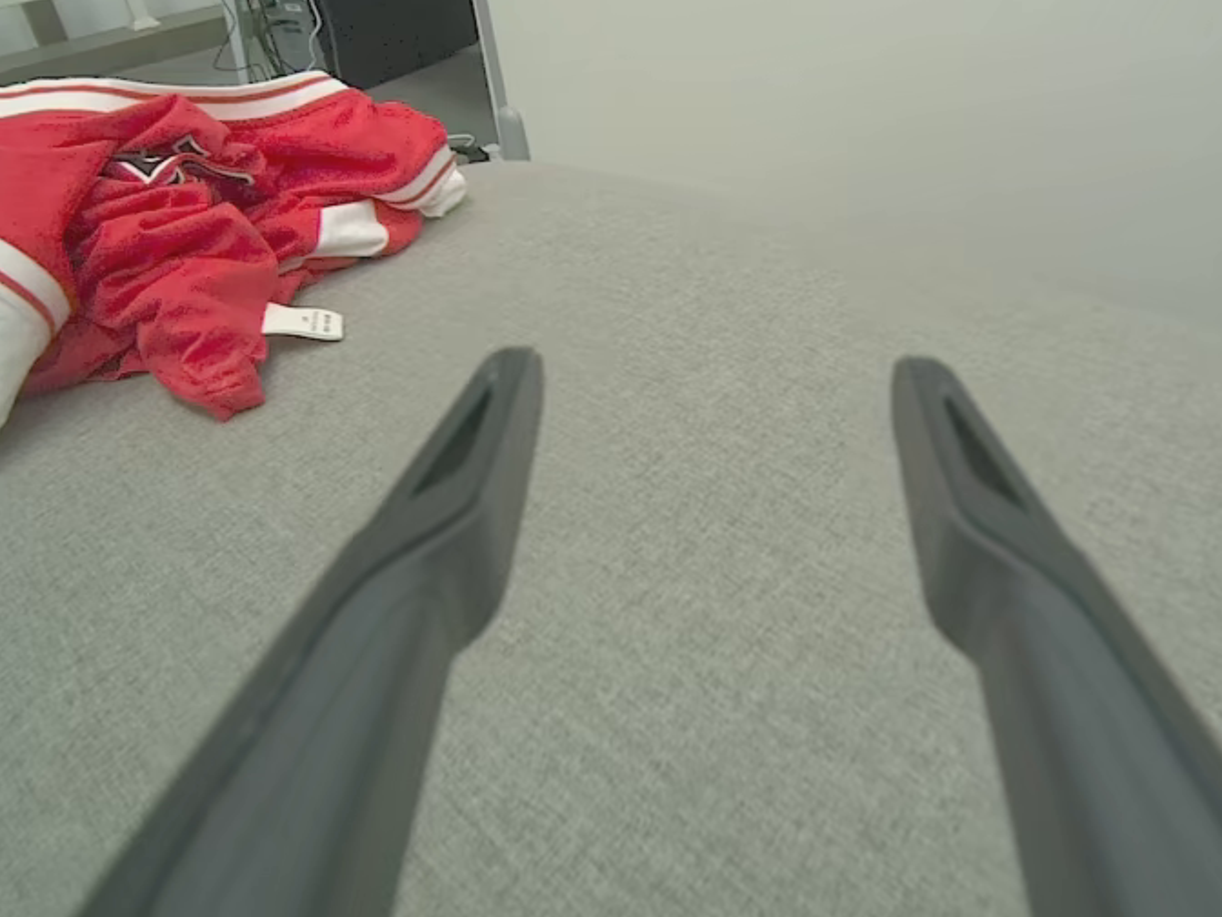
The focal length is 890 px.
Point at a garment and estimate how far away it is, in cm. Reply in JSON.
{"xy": [80, 233], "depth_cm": 35.3}
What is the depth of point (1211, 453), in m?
0.28
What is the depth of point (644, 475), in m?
0.29
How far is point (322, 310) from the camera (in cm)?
41.2
